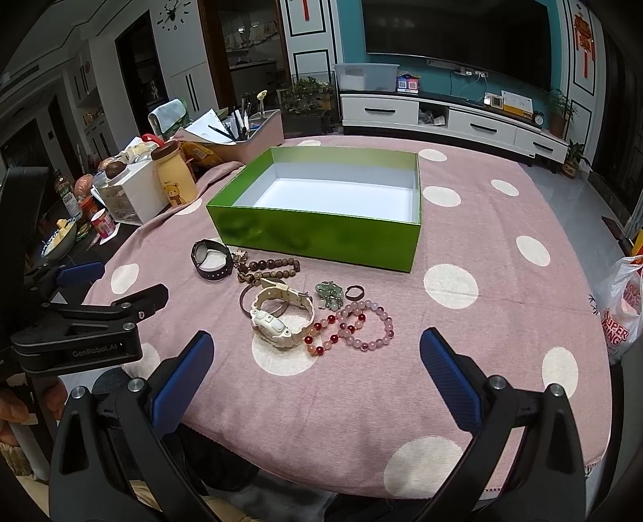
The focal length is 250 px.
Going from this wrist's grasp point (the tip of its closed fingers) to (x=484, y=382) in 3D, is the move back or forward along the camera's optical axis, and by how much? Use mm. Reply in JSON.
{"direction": "back", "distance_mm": 64}

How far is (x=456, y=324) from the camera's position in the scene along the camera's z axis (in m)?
0.23

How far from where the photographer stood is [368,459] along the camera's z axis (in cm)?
15.4

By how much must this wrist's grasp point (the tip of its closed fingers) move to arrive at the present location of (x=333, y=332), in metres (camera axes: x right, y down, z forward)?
(0.015, 0.037, 0.117)

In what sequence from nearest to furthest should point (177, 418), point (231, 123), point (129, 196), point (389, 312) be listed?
point (177, 418) < point (389, 312) < point (129, 196) < point (231, 123)

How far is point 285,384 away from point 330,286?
0.12 m

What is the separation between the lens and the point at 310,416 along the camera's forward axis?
0.618 feet

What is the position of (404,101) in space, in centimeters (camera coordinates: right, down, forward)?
(64.2, -118.0, 147.7)

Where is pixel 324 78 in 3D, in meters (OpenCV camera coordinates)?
(0.055, -1.609, 1.745)

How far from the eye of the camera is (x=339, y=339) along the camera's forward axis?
0.24 metres

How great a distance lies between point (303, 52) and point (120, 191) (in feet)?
6.84

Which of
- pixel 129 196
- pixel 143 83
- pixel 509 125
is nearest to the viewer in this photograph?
pixel 129 196

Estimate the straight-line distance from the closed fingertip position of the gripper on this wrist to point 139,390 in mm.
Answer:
94

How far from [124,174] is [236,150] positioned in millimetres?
279

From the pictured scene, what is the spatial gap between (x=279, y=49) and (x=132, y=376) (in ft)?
14.24

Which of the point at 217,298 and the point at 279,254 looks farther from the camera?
the point at 279,254

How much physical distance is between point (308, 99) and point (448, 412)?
7.183 ft

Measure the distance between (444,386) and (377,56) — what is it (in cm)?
228.0

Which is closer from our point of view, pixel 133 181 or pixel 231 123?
pixel 133 181

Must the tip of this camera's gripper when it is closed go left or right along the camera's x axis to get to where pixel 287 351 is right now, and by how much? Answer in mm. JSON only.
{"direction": "left", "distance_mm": 32}

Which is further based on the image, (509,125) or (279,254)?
(509,125)

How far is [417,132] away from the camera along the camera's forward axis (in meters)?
1.65

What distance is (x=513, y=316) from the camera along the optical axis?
221 millimetres

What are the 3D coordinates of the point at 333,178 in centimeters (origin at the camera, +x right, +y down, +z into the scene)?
(2.9, -15.6, 44.8)

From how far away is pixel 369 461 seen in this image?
0.15m

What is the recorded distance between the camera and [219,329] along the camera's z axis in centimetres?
26.0

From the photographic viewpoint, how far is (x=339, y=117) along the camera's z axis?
6.077 feet
